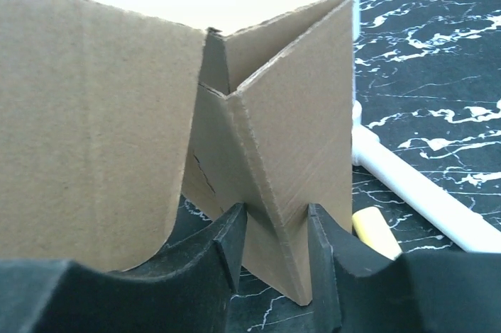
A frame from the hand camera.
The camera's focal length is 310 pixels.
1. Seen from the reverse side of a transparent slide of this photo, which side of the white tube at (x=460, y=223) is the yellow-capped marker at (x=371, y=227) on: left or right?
Right
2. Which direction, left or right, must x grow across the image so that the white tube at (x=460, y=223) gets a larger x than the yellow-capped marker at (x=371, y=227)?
Right
